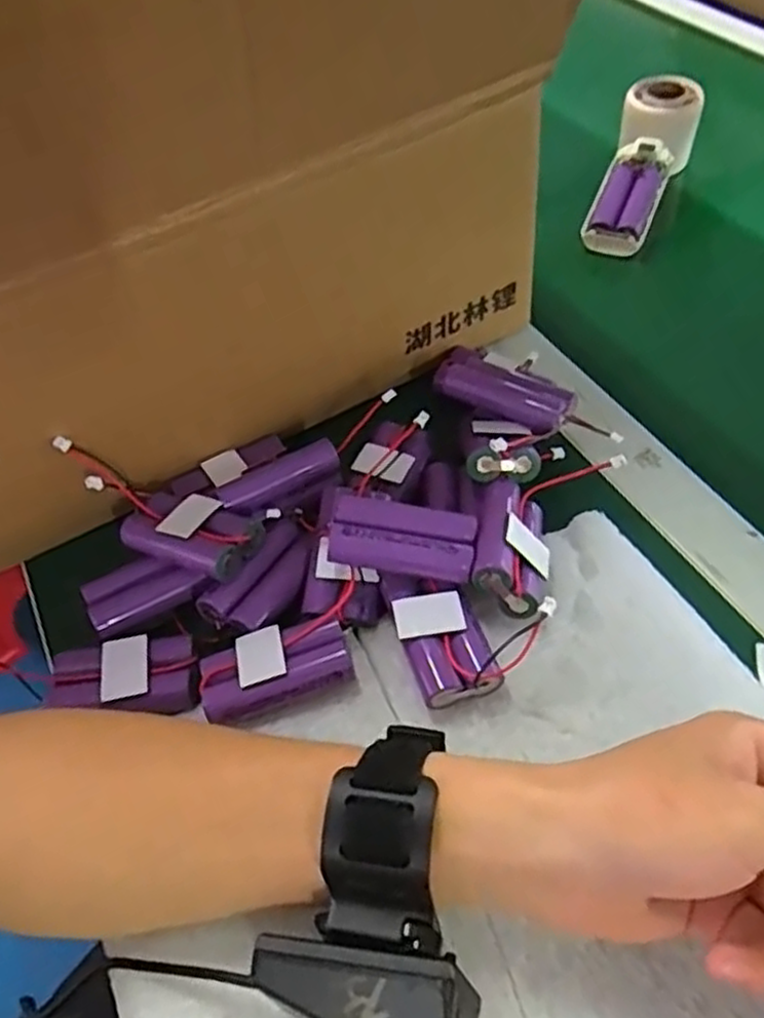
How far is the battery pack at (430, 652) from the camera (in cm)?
34.3
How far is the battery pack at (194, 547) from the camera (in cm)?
37.9
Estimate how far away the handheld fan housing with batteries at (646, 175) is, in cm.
57.7
